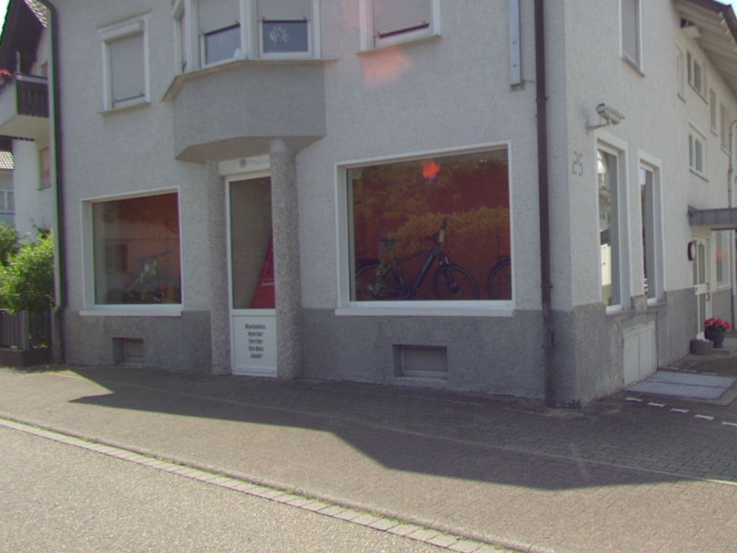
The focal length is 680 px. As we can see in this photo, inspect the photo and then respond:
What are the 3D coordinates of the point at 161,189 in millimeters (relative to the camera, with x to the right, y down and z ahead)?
(-3183, -1322, 11321)

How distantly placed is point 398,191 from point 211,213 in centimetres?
268

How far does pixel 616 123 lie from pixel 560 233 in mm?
1457

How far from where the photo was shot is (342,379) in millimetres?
9087

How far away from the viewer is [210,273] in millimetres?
10655

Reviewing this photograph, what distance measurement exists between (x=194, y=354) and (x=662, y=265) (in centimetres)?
738

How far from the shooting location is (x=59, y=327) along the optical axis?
42.1 ft

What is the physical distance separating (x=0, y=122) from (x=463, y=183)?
19250mm

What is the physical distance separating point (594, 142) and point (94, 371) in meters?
9.05

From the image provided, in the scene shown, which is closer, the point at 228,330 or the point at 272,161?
the point at 272,161

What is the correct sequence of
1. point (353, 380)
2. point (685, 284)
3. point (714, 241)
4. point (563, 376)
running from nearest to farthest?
1. point (563, 376)
2. point (353, 380)
3. point (685, 284)
4. point (714, 241)

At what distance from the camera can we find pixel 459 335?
7936mm

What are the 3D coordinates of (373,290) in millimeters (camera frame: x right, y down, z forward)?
(97, 187, 9498)

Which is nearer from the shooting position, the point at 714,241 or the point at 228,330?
the point at 228,330

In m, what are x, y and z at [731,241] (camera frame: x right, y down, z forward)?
(9.16, -0.84, 16.10)

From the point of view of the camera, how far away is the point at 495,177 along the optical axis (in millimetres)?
9630

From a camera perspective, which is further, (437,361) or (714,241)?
(714,241)

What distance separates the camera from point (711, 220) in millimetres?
11847

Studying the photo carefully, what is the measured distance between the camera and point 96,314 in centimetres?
1266

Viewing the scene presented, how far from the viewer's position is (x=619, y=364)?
317 inches

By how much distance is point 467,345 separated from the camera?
7.88 metres

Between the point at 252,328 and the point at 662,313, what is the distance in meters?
6.04

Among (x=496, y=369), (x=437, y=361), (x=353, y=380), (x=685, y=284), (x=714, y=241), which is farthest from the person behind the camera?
(x=714, y=241)
